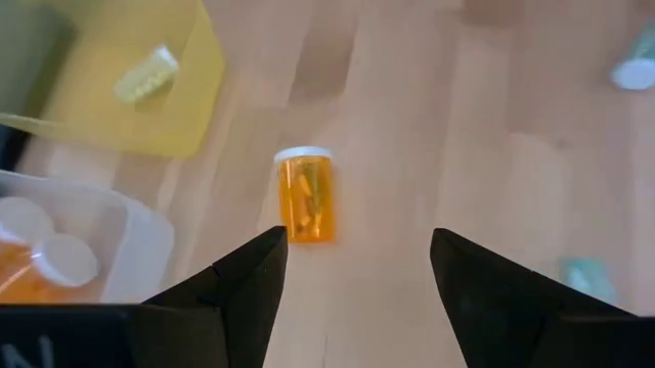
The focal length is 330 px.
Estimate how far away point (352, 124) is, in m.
0.287
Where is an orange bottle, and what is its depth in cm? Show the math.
Location: (303, 163)
Opposite edges: (302, 146), (307, 241)
Apparent size = √((307 - 302)² + (241 - 146)²) = 95 px
Actual size ≈ 7.1 cm
Depth = focal length × actual size / apparent size = 330 × 7.1 / 95 = 24.7 cm
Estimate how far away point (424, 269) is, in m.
0.251
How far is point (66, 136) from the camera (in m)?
0.286
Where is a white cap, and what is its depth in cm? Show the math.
Location: (64, 260)
Opposite edges: (51, 237), (79, 286)
Apparent size = √((79 - 51)² + (286 - 237)²) = 56 px
Actual size ≈ 4.4 cm
Depth = focal length × actual size / apparent size = 330 × 4.4 / 56 = 25.9 cm
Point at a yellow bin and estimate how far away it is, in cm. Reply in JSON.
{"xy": [76, 42], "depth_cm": 33.0}
